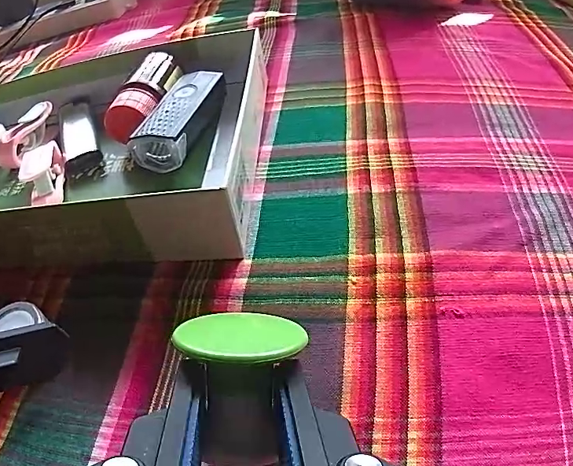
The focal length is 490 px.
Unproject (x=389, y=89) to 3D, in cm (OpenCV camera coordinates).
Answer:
(6.0, -8.2, 26.4)

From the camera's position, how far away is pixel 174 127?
0.712ft

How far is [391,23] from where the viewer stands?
340 mm

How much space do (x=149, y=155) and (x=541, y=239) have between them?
0.581ft

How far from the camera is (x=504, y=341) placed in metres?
0.144

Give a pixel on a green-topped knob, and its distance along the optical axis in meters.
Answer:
[241, 338], 0.110 meters

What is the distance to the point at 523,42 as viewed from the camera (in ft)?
0.986

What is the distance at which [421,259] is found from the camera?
0.565 feet

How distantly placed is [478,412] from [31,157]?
0.748 ft

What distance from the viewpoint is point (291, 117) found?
25.4cm

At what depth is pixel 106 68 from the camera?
278 millimetres

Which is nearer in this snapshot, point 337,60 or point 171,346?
point 171,346

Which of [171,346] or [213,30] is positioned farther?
[213,30]

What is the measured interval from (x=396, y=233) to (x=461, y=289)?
3.6cm

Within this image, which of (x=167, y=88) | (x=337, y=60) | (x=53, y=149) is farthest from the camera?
(x=337, y=60)

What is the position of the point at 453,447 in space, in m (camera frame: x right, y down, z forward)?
(0.049, 0.060, 0.122)

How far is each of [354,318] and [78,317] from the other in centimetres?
10.4

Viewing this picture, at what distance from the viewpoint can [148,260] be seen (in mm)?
187
